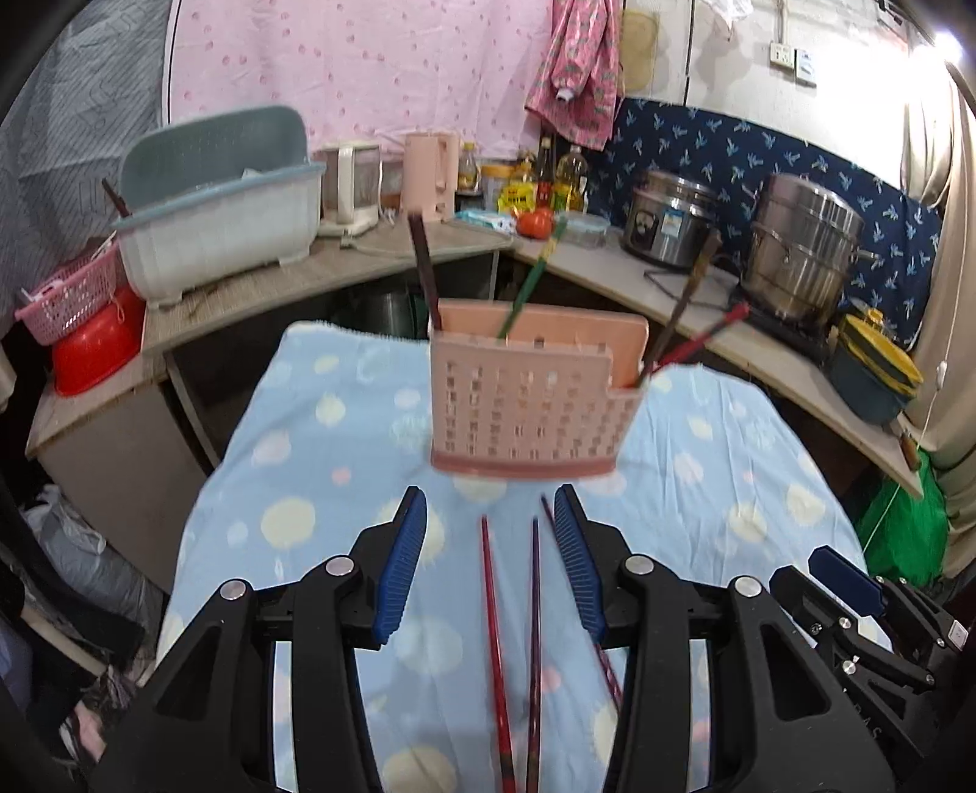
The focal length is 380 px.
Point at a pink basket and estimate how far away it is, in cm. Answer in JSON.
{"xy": [543, 403], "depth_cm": 30.3}
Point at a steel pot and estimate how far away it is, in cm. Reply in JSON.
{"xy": [672, 210], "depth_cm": 79.7}
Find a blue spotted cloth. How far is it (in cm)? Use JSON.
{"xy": [713, 488], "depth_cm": 34.9}
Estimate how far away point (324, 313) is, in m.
0.89
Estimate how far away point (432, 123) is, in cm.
87.0
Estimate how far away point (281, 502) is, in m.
0.29
